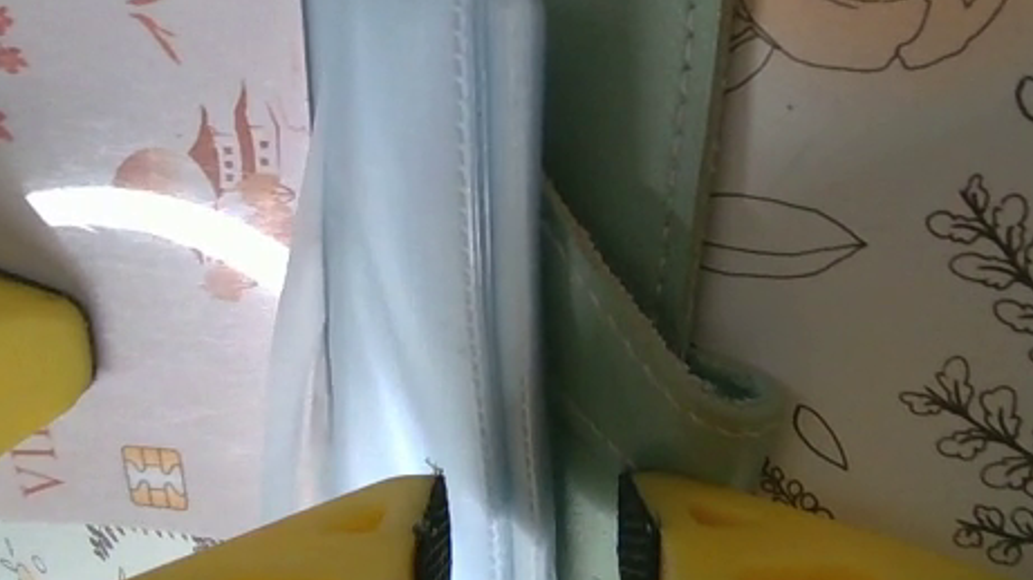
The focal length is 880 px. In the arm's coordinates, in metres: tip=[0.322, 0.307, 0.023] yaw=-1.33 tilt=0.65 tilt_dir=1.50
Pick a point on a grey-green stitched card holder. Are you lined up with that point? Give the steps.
Grey-green stitched card holder: pixel (633, 92)
Going straight down, the gripper lands at: (545, 504)
Offset right in the picture ≈ 0.008 m
Offset up in the picture ≈ 0.044 m
Picture right, in the arm's axes = (cos(yaw), sin(yaw)) = (cos(-1.33), sin(-1.33)) = (0.238, -0.971)
Picture up, in the arm's axes = (-sin(yaw), cos(yaw)) = (0.971, 0.238)
Move = offset right · picture right + offset up · picture up = 0.008 · (0.238, -0.971) + 0.044 · (0.971, 0.238) = (0.045, 0.003) m
New position = tip + move = (0.322, 0.307) + (0.045, 0.003) = (0.367, 0.310) m
Distance to move = √(0.045² + 0.003²) = 0.045 m
Lined up (within 0.02 m)? 0.045 ≥ 0.02, so no
